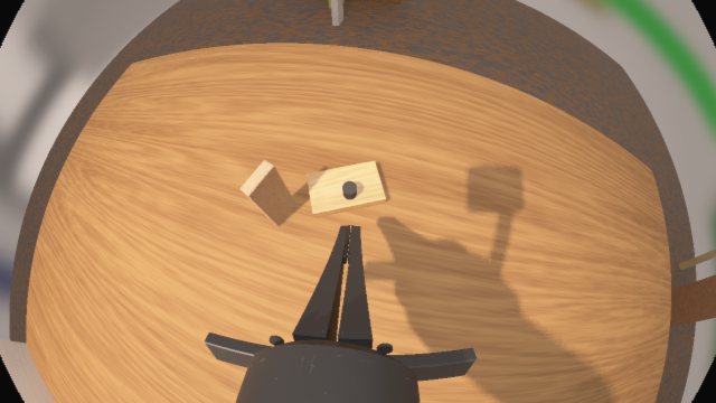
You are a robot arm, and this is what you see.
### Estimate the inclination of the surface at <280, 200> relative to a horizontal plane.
approx. 90 deg

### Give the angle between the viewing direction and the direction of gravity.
approx. 23 deg

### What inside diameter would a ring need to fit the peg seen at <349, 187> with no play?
approx. 0.014m

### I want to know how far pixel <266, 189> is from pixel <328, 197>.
approx. 0.068m

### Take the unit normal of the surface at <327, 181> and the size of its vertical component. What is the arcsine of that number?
approx. 90 deg

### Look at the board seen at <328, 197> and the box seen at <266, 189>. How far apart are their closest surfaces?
approx. 0.016m

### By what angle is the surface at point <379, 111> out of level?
approx. 0 deg

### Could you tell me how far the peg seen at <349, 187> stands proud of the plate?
approx. 0.013m

